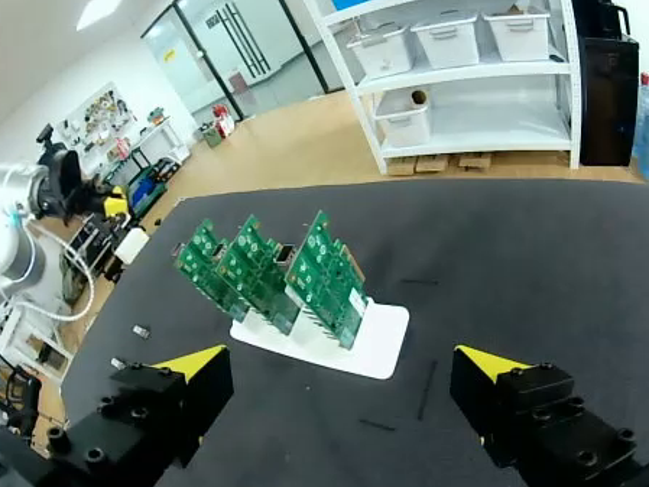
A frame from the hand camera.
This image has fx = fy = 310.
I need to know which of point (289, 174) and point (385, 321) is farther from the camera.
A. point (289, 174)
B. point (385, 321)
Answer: A.
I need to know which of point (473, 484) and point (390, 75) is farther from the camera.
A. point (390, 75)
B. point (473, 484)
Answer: A.
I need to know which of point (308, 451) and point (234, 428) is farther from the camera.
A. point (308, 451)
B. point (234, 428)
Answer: B.
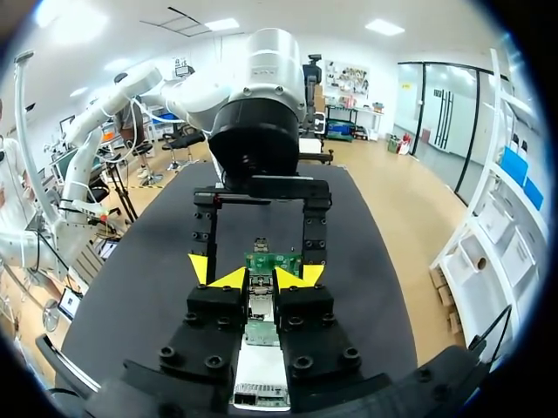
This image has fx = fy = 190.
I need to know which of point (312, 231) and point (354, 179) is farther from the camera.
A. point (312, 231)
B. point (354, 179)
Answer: B.
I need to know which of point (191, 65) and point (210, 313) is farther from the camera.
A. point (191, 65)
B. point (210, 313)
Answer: A.
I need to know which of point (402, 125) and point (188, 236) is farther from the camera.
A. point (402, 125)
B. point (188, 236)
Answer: A.
